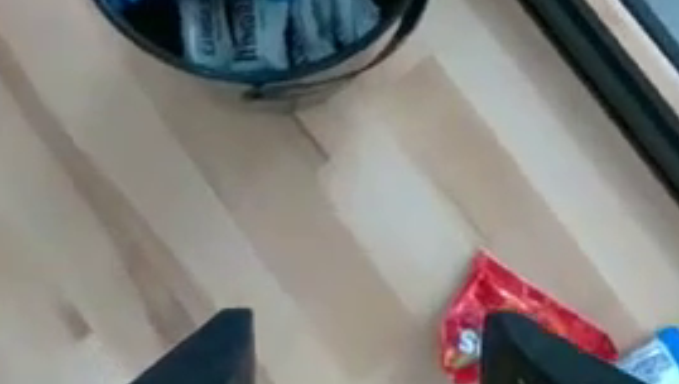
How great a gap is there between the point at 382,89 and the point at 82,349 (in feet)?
0.650

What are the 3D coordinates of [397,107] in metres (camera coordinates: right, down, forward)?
(0.029, -0.043, 0.420)

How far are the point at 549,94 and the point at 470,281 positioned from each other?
0.342 feet

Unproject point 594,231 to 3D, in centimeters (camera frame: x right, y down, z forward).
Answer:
(12.6, 1.9, 41.0)

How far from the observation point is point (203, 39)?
1.287 ft

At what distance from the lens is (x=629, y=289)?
405 millimetres

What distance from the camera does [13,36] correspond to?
42.3 centimetres

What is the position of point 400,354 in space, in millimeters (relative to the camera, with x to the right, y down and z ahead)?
(29, 79, 399)

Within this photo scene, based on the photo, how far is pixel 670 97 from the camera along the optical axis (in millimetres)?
407

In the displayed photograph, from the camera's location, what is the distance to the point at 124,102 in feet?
1.373

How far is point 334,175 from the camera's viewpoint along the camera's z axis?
413 millimetres

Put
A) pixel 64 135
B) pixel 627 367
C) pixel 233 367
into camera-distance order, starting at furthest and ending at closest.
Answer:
1. pixel 64 135
2. pixel 627 367
3. pixel 233 367

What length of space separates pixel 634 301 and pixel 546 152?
8.4 cm

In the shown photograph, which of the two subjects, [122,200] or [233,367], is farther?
[122,200]

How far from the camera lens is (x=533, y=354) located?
0.091 m

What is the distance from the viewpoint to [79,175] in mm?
412

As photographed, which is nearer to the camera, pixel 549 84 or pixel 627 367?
pixel 627 367

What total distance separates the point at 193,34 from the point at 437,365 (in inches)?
7.76

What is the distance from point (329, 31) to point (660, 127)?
166 millimetres

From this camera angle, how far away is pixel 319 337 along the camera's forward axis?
400 millimetres

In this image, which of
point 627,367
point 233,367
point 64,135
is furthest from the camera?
point 64,135

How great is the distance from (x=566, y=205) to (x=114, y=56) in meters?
0.241
